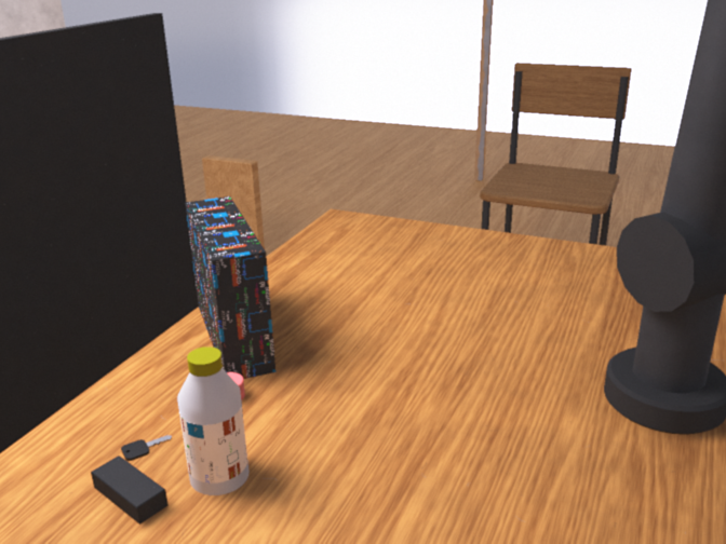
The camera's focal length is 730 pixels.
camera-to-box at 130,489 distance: 66.1 cm
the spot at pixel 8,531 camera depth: 64.4 cm
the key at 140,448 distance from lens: 74.1 cm
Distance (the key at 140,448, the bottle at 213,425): 13.8 cm
